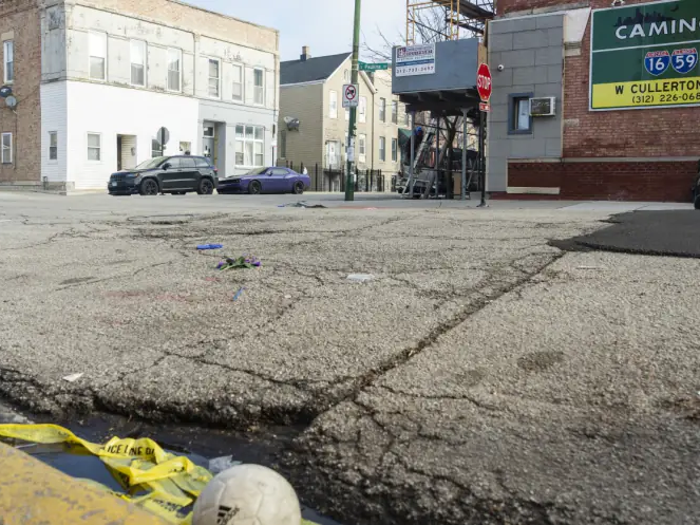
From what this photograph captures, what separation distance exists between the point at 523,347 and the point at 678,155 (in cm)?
1486

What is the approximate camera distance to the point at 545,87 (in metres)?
17.7

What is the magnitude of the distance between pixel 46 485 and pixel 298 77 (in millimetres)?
47765

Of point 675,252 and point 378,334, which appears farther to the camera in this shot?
point 675,252

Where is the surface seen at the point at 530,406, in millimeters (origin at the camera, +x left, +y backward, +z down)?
(-738, -2751, 587)

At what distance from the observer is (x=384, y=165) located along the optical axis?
51.3 meters

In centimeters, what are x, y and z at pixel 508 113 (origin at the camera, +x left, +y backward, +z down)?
(-431, -1834, -405)

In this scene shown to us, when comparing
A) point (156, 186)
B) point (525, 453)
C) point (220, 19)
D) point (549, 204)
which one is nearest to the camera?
point (525, 453)

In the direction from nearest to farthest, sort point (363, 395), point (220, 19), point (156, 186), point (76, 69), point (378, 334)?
point (363, 395) < point (378, 334) < point (156, 186) < point (76, 69) < point (220, 19)

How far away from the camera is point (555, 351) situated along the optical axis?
3.37 meters

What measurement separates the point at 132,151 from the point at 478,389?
32.7 m

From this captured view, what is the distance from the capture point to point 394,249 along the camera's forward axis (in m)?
6.49

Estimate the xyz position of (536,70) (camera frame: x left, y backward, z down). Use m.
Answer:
(-4.94, -17.77, -5.07)

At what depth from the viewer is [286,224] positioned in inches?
360

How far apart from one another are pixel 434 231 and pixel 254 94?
33.1 meters

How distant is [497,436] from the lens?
2493 mm

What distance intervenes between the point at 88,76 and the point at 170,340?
3039cm

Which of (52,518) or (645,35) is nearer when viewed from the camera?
(52,518)

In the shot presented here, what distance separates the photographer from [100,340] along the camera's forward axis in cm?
395

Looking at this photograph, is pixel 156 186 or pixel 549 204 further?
pixel 156 186

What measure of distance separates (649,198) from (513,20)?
19.4 feet

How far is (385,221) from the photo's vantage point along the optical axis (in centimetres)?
952

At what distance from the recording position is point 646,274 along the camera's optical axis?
4.95 metres
